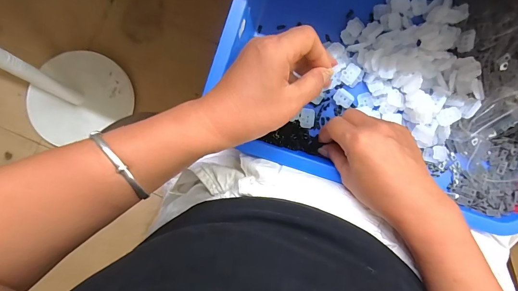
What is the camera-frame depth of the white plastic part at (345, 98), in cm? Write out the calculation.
Opposite edges: (334, 93), (351, 104)
True size parallel to the image plane ≈ 2.3 cm
Size in pixels = sqrt((351 - 334)^2 + (104 - 93)^2) = 20 px
Focal length ≈ 290 px
Depth = focal length * true size / size in pixels = 290 * 2.3 / 20 = 33.4 cm
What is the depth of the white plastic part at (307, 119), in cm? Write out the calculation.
Opposite edges: (307, 108), (307, 128)
True size parallel to the image plane ≈ 2.4 cm
Size in pixels = 128 - 108 = 20 px
Depth = focal length * true size / size in pixels = 290 * 2.4 / 20 = 34.8 cm
